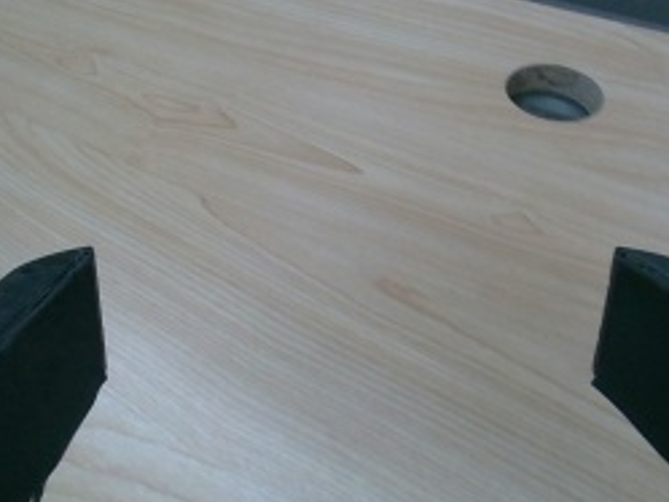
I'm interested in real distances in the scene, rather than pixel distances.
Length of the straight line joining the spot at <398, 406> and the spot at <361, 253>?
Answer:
From the spot at <398, 406> to the spot at <361, 253> it is 6.8 centimeters.
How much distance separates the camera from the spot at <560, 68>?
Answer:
Looking through the camera, the spot at <560, 68> is about 32.7 centimeters away.
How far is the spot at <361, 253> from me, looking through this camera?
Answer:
The spot at <361, 253> appears at a camera distance of 24.6 centimeters.
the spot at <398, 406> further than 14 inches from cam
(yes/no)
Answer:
no
